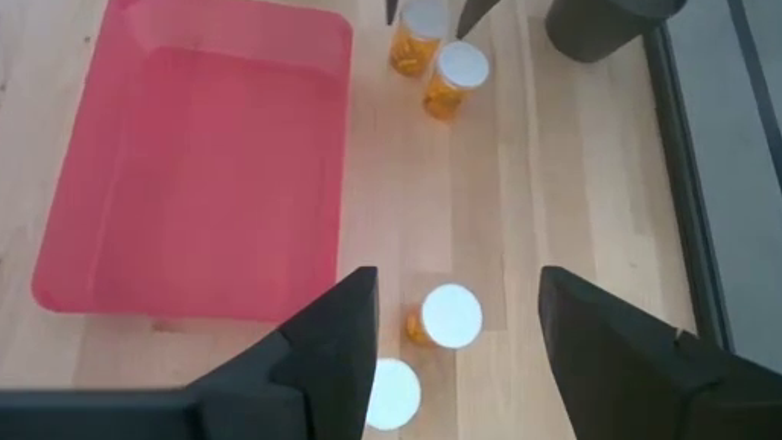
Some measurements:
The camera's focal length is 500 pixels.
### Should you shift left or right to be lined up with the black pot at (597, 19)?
right

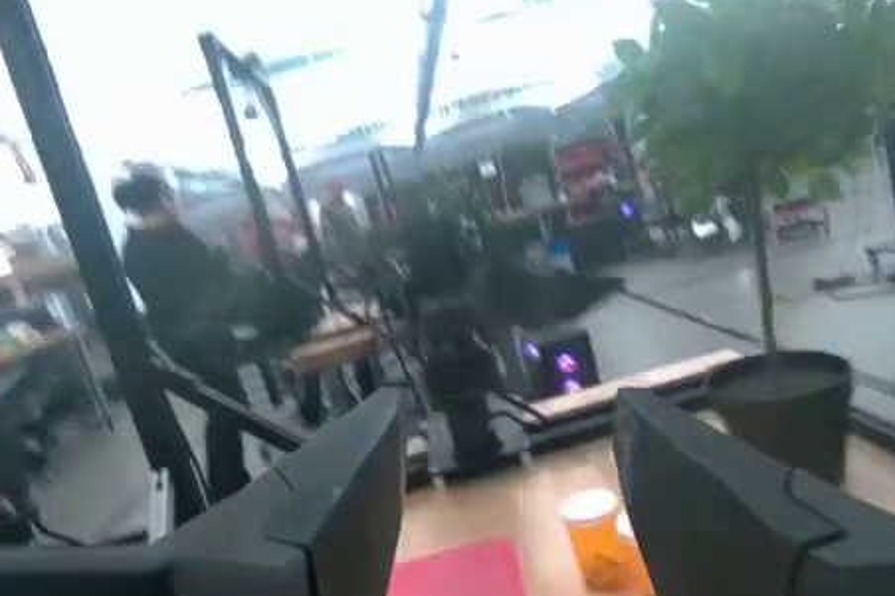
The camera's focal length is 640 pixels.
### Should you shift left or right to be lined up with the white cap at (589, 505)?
right

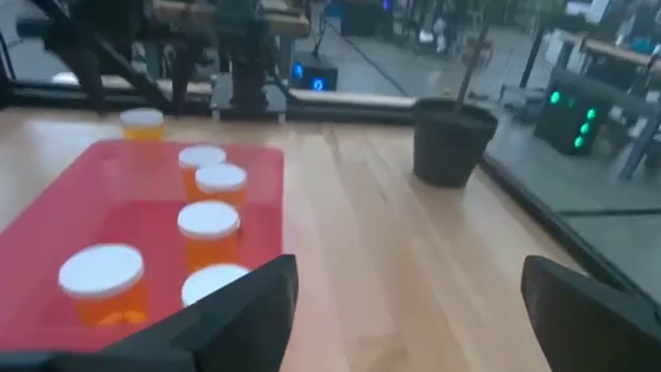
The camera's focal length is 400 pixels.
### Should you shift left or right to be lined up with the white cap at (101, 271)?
left

